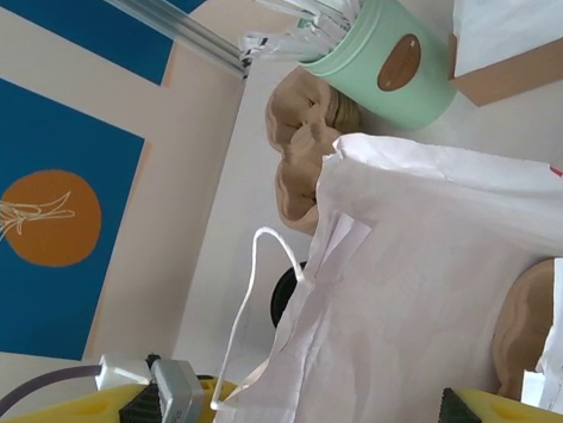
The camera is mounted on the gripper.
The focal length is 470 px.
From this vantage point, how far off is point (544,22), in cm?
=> 40 centimetres
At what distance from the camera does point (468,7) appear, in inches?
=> 19 inches
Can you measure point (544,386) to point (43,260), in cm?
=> 78 centimetres
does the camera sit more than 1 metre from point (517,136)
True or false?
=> false
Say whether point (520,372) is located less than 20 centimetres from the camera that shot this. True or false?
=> false
